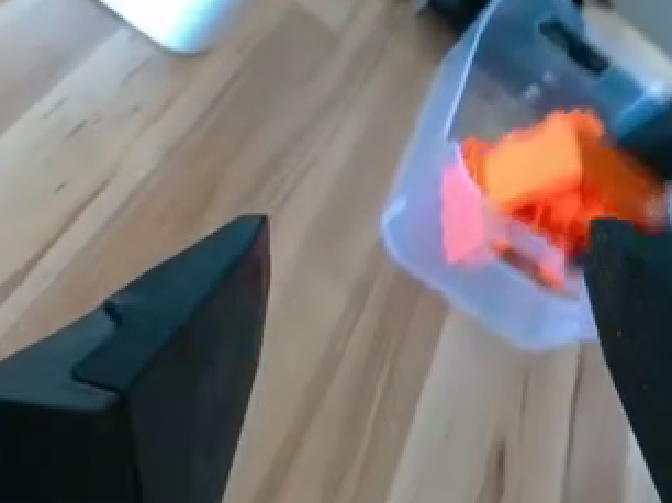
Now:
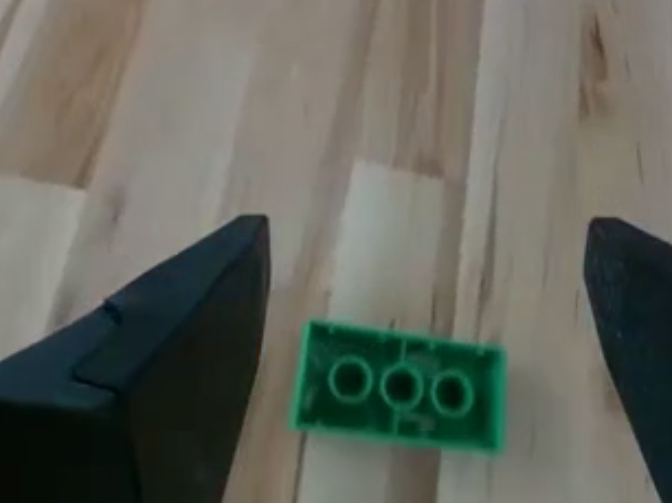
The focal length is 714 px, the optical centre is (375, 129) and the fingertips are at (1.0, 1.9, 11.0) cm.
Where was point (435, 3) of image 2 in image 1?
[382, 383]
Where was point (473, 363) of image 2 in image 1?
out of view
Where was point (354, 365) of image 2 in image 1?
out of view
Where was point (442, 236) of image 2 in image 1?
out of view
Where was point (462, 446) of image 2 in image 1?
out of view
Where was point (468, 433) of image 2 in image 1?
out of view
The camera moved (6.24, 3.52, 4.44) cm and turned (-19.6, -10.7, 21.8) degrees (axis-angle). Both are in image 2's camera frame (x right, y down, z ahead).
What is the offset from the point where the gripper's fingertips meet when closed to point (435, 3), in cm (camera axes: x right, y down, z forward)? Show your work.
Match in image 1: (382, 383)
Lens distortion: small
Without the rotation = (382, 383) rotated by (19.6, 10.7, -21.8) degrees = (558, 92)
Shift in x = 558 - 435 = 123 px
Pixels from centre = 558 - 375 = 183 px
Depth = (focal length * move right - pixels from centre * move ahead) / shift = (714 * 6.24 - 183 * 4.44) / 123 = (4455.36 - 812.52) / 123 = 3642.84 / 123 = 29.6 cm
Right of the camera = (x - centre x) * depth / focal length = (435 - 375) * 29.6 / 714 = 2.5 cm
Down from the camera = (y - centre y) * depth / focal length = (3 - 129) * 29.6 / 714 = -5.2 cm
From the fingertips = (right, down, depth) - fingertips = (2.5, -5.2, 29.6) - (1.0, 1.9, 11.0) = (1.5, -7.1, 18.6) cm
Between the fingers? no
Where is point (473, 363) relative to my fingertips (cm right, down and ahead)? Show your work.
Match in image 1: out of view, so can't triangulate
Depth by eye ≈ 22.5 cm
Right of the camera = (x - centre x) * depth / focal length = (473 - 375) * 22.5 / 714 = 3.1 cm
Down from the camera = (y - centre y) * depth / focal length = (363 - 129) * 22.5 / 714 = 7.4 cm
From the fingertips = (right, down, depth) - fingertips = (3.1, 7.4, 22.5) - (1.0, 1.9, 11.0) = (2.1, 5.5, 11.5) cm
Between the fingers? no
